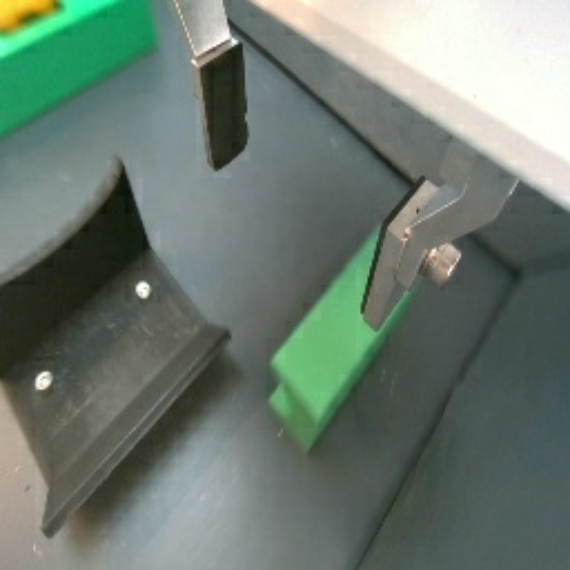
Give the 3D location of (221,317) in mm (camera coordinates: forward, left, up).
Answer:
(261, 43, -18)

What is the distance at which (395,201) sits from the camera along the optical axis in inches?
12.39

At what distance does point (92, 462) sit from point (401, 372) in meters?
0.202

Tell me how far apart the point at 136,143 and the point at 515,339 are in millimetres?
340

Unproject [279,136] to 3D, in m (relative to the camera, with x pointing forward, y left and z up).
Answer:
(0.344, -0.001, 0.110)

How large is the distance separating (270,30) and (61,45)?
21.0cm

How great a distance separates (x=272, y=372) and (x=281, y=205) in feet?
0.384

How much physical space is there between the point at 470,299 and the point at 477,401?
7.8 centimetres

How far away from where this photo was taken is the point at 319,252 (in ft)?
0.950

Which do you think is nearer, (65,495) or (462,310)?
(65,495)

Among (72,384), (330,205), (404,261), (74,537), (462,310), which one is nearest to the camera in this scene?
(404,261)

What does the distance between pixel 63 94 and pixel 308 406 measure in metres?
0.347

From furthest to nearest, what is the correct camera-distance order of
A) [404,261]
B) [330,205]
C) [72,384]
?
[330,205] → [72,384] → [404,261]

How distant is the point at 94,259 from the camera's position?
23.8cm

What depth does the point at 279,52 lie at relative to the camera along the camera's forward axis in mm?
381

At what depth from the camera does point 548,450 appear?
0.181 metres

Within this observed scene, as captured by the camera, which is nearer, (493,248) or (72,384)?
(72,384)

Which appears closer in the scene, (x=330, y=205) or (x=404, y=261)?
(x=404, y=261)

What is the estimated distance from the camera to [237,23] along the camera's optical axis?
16.02 inches

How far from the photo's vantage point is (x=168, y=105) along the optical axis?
0.355m

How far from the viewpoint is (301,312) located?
266mm

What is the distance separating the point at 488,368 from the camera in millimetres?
234

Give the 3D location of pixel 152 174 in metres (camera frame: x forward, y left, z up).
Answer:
(0.316, 0.115, 0.076)
